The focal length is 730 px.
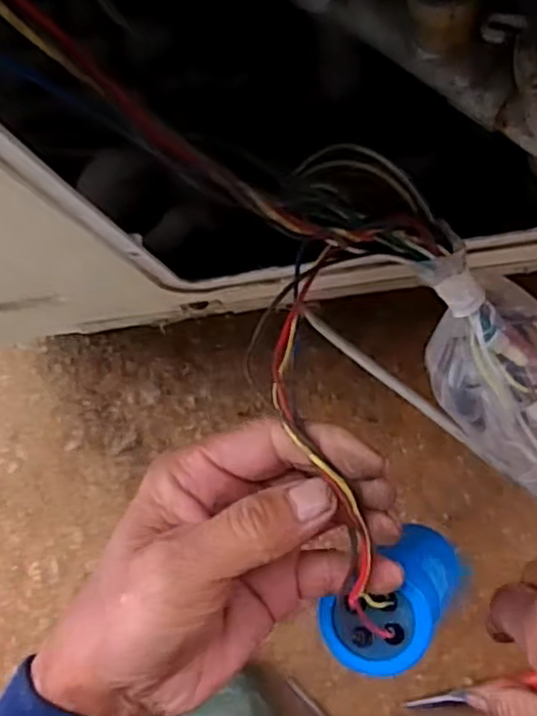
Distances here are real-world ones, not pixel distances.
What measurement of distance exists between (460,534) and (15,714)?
1.051ft

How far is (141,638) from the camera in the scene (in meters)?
0.248

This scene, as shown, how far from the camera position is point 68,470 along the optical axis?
55.7 centimetres

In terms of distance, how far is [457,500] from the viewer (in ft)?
1.613

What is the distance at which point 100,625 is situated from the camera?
0.255 metres

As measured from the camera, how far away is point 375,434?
1.684 feet

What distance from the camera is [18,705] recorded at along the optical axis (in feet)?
0.885

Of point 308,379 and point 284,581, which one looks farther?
point 308,379

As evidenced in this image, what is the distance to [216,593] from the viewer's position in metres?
0.254

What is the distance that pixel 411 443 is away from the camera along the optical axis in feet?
1.661

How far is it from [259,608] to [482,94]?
0.836 feet

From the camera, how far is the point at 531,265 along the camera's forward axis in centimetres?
39.0

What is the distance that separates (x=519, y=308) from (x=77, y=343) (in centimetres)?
35.7

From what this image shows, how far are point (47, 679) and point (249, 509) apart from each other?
0.341 ft

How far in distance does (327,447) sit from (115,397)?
0.327 meters

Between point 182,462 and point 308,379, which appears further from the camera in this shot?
point 308,379

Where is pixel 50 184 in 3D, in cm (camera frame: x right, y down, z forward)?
(-7.1, -5.5, 26.2)

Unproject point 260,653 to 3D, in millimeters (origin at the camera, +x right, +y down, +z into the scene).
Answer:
(-5, 214, 500)

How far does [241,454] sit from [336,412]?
260 millimetres

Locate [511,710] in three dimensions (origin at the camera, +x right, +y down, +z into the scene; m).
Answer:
(0.112, 0.163, 0.305)

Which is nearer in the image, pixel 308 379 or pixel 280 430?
pixel 280 430
